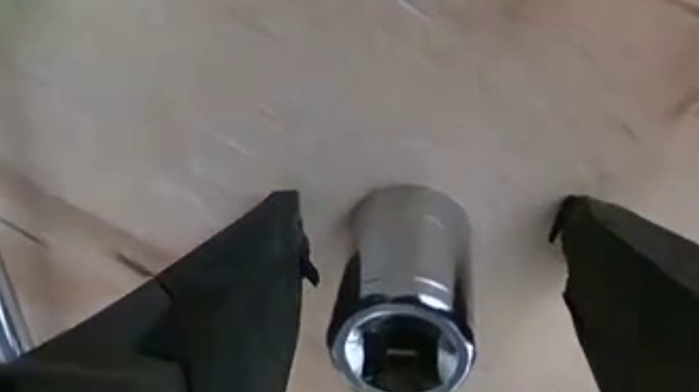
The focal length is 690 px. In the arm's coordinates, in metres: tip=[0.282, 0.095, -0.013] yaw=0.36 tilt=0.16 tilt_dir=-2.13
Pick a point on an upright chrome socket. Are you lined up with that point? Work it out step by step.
Upright chrome socket: at (401, 295)
Where the gripper would land: (443, 216)
Error right in the picture: about -0.004 m
Error up in the picture: about 0.000 m
Picture right, in the arm's axes = (cos(yaw), sin(yaw)) = (cos(0.36), sin(0.36)) = (0.936, 0.352)
Picture up, in the arm's axes = (-sin(yaw), cos(yaw)) = (-0.352, 0.936)
Move = error right * picture right + error up * picture up = -0.004 * (0.936, 0.352) + 0.000 * (-0.352, 0.936) = (-0.004, -0.001) m
Goal = tip + move = (0.282, 0.095) + (-0.004, -0.001) = (0.278, 0.094) m
Distance to move = sqrt((-0.004)^2 + (-0.001)^2) = 0.004 m
Lined up (within 0.02 m)? 0.004 < 0.02, so yes
